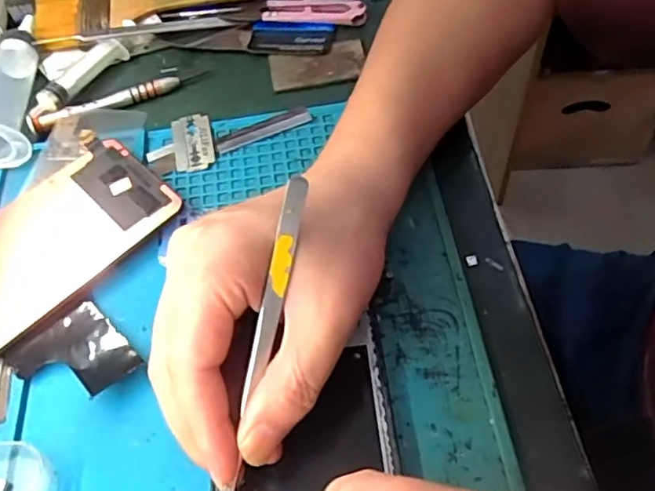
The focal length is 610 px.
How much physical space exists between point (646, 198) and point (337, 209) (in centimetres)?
106.8

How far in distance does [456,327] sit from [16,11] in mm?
369

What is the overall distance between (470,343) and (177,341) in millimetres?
130

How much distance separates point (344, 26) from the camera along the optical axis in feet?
1.31

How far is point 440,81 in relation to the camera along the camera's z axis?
0.30m

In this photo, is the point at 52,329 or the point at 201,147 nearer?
the point at 52,329

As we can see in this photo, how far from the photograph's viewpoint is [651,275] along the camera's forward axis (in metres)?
0.52

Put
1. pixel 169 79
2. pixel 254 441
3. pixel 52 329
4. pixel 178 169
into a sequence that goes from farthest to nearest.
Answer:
1. pixel 169 79
2. pixel 178 169
3. pixel 52 329
4. pixel 254 441

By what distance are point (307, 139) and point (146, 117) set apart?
0.10m

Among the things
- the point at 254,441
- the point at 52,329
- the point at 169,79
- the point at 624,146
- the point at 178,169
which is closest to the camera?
the point at 254,441

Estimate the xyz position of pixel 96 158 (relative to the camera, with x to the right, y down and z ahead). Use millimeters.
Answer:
(-128, -48, 334)

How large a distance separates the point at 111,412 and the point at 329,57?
0.24 m

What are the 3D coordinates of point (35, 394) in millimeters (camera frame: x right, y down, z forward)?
(-132, 68, 273)

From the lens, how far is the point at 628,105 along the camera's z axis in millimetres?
1113

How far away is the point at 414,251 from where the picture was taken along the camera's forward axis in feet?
0.99

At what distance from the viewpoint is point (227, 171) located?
339mm

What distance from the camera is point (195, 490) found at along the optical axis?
246 mm

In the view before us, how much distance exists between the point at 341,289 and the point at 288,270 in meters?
0.02

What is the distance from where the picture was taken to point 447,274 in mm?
292

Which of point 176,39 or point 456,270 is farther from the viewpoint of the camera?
point 176,39

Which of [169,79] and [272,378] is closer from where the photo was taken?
[272,378]

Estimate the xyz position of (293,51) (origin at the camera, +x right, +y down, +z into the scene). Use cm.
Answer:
(-2.2, -12.4, 38.8)

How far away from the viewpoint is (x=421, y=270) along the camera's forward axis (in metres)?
0.29
